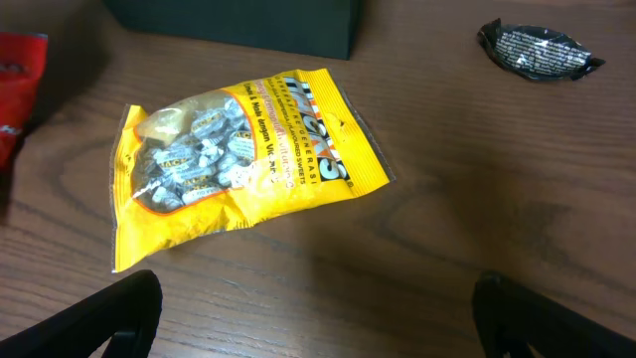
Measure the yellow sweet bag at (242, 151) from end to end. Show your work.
Actual size ≈ 16.4 cm
Edge pixels: (113, 192), (357, 115)
Size in the image = √((357 - 113)² + (192 - 115)²) = 256 px
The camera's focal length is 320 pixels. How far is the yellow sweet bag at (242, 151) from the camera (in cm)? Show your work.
Depth = focal length × actual size / size in the image = 320 × 16.4 / 256 = 20.5 cm
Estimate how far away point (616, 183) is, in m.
0.206
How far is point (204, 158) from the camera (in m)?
0.191
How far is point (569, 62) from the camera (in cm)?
21.8
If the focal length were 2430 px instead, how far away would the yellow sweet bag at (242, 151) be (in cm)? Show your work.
Depth = focal length × actual size / size in the image = 2430 × 16.4 / 256 = 155.7 cm
